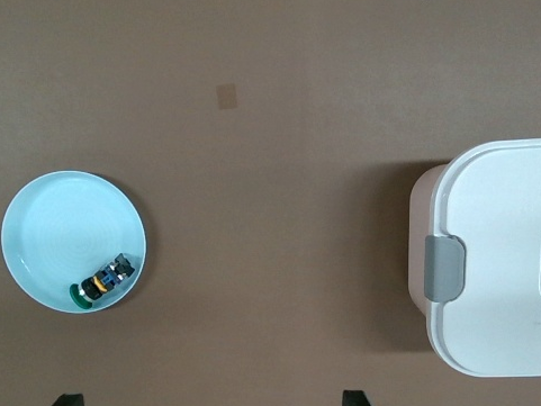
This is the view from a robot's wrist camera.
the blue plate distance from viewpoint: 56.6 centimetres.
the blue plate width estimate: 18.5 centimetres.
